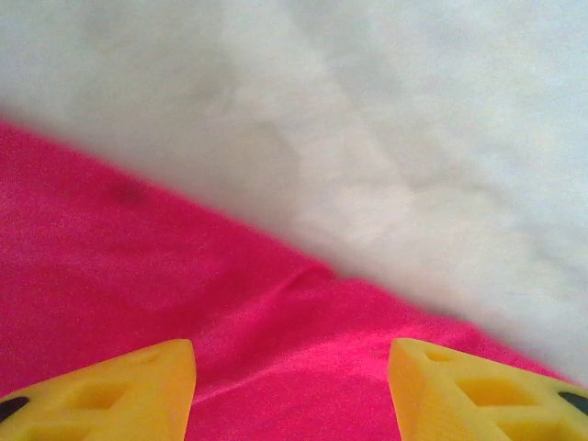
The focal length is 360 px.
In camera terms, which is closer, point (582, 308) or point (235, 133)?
point (235, 133)

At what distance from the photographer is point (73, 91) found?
0.267 feet

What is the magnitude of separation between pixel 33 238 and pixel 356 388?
0.140m

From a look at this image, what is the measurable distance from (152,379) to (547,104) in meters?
0.150

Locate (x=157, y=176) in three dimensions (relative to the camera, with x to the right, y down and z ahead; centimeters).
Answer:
(-3.5, -1.2, 9.6)

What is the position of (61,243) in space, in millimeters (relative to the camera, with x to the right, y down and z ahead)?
(-60, 6, 94)

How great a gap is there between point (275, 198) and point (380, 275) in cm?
5.5

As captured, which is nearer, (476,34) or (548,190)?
(476,34)

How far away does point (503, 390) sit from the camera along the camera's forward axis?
6.9 centimetres

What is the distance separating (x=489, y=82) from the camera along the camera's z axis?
0.115 metres

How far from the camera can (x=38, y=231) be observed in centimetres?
9.0

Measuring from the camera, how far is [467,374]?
0.071 m

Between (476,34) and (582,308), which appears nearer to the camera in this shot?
(476,34)

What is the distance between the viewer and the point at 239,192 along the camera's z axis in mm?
105

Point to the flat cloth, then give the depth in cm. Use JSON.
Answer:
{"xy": [277, 358], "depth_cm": 13.4}

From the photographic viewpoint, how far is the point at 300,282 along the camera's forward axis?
4.96 inches

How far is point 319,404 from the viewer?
0.525 feet

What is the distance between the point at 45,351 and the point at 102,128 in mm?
69
